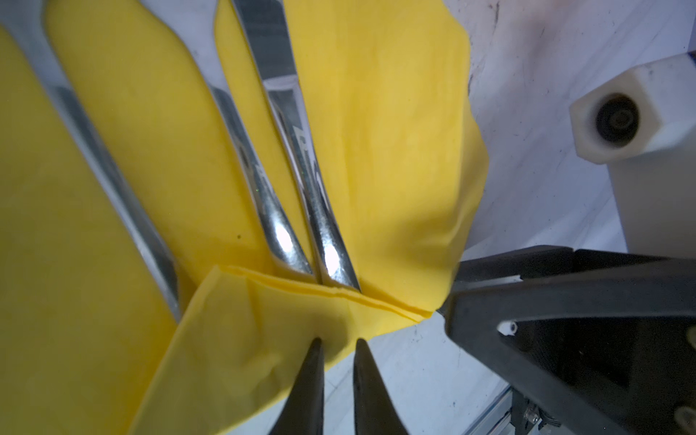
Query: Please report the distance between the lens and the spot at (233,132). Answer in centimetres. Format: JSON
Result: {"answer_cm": 7.1}
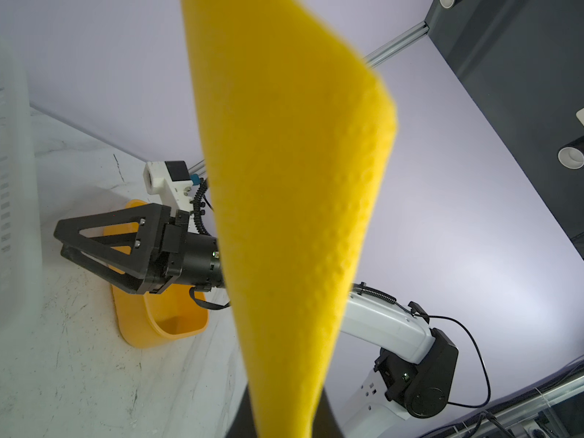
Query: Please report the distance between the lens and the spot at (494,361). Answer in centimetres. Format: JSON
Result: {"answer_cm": 70.9}
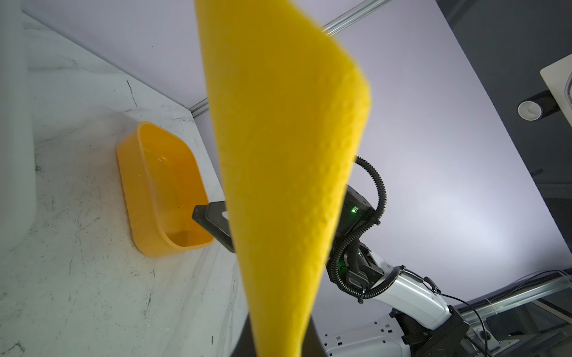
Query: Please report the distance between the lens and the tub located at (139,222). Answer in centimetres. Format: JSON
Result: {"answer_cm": 32.3}
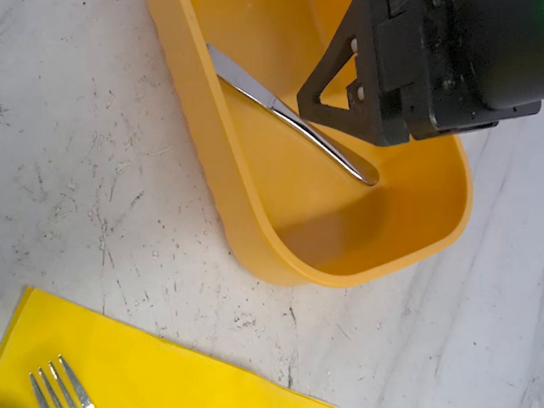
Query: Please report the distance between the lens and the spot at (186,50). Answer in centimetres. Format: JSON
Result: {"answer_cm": 25.2}
